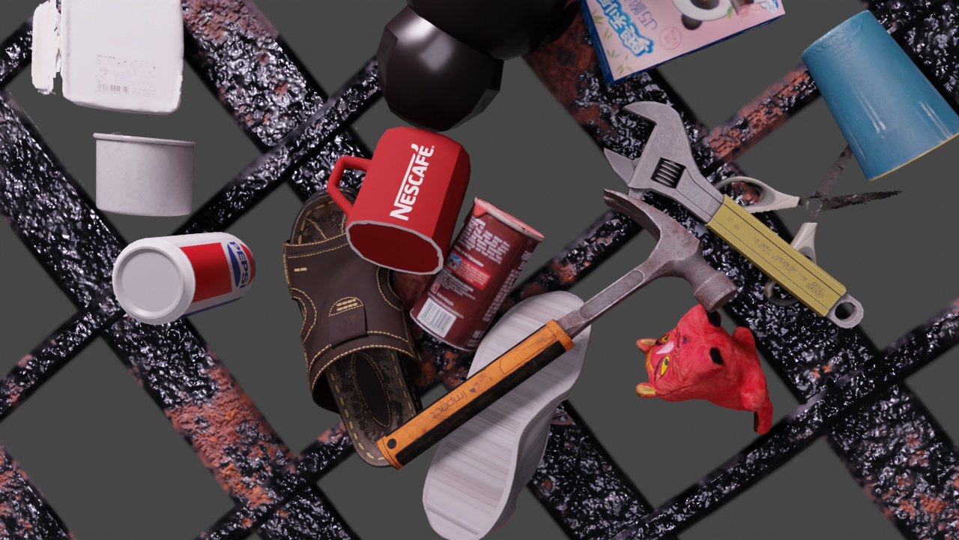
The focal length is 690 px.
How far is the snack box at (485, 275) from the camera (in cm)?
61.3
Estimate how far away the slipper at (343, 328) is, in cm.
62.8
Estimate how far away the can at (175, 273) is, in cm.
60.8
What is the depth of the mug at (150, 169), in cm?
63.9
